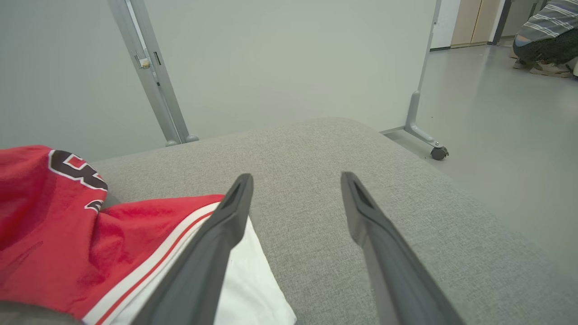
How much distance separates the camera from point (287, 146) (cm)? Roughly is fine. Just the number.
37
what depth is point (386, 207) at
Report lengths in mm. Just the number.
249
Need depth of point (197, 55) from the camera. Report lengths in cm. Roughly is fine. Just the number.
60
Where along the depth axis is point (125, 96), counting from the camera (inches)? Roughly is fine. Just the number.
23
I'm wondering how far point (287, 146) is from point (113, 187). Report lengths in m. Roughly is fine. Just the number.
0.26
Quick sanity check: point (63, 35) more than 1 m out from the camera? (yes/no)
no
